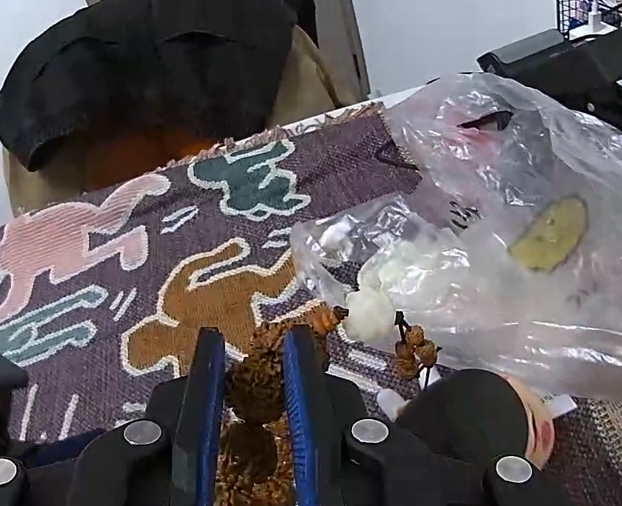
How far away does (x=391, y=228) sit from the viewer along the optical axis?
0.313m

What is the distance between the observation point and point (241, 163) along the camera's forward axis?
0.446 meters

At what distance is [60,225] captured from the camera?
0.440m

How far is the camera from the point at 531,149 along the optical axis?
262 millimetres

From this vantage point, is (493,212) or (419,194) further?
(419,194)

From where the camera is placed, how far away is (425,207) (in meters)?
0.308

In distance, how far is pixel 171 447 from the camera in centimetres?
7.6

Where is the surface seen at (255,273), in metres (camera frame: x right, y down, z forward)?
(-0.041, 0.015, 0.354)

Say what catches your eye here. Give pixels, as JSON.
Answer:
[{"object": "brown bead bracelet", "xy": [250, 431]}]

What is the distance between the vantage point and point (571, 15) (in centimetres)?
45.3

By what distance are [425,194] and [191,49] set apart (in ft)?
1.432

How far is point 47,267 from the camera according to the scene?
0.423 meters

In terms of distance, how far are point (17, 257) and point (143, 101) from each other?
0.985 ft

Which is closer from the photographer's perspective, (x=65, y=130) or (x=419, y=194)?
(x=419, y=194)

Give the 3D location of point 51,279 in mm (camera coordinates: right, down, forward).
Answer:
(-249, 29, 408)

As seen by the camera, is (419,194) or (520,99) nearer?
(520,99)

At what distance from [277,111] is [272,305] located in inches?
14.14

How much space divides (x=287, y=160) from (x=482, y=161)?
0.208 metres
